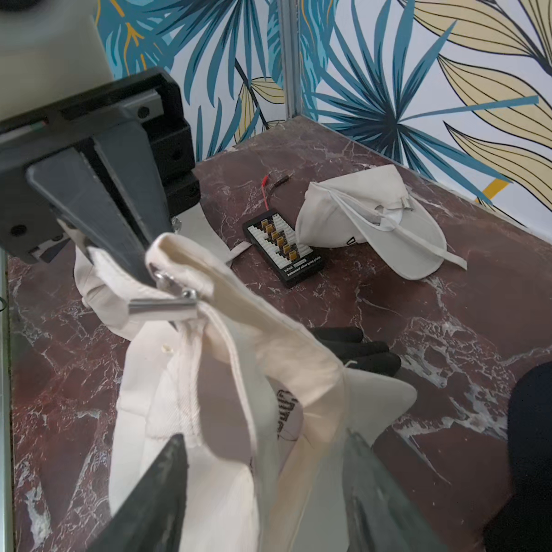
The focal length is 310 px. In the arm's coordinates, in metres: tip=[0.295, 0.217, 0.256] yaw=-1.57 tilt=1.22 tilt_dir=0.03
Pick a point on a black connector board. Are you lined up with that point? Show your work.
Black connector board: at (284, 251)
Where the gripper would land if lowered vertically: (288, 538)
Offset right in the picture ≈ 0.010 m
Offset up in the picture ≈ 0.316 m
Picture right, in the arm's axes = (cos(yaw), sin(yaw)) = (cos(-1.57), sin(-1.57)) = (0.001, -1.000)
Picture up, in the arm's axes = (-sin(yaw), cos(yaw)) = (1.000, 0.001)
Move = offset right × picture right + offset up × picture up = 0.010 × (0.001, -1.000) + 0.316 × (1.000, 0.001) = (0.316, -0.010) m
Target = tip + move = (0.295, 0.217) + (0.316, -0.010) = (0.611, 0.207) m
Distance to move = √(0.316² + (-0.010)²) = 0.316 m
Lined up (within 0.02 m)? 0.316 ≥ 0.02, so no
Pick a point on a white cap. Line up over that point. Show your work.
White cap: at (372, 225)
Where the gripper would land if lowered vertically: (288, 538)
Offset right in the picture ≈ 0.127 m
Offset up in the picture ≈ 0.296 m
Picture right, in the arm's axes = (cos(yaw), sin(yaw)) = (cos(-1.57), sin(-1.57)) = (0.001, -1.000)
Picture up, in the arm's axes = (-sin(yaw), cos(yaw)) = (1.000, 0.001)
Move = offset right × picture right + offset up × picture up = 0.127 × (0.001, -1.000) + 0.296 × (1.000, 0.001) = (0.296, -0.127) m
Target = tip + move = (0.295, 0.217) + (0.296, -0.127) = (0.591, 0.090) m
Distance to move = √(0.296² + (-0.127)²) = 0.322 m
Lined up already (within 0.02 m)? 0.322 ≥ 0.02, so no
